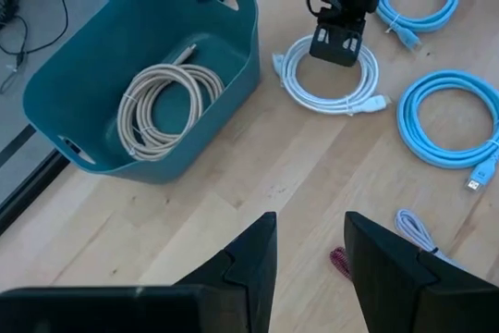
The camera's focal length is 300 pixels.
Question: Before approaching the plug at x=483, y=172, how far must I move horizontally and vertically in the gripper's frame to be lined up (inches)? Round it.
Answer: It's 9 inches to the right and 3 inches down.

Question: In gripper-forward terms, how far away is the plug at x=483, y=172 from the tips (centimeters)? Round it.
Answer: The plug at x=483, y=172: 24 centimeters.

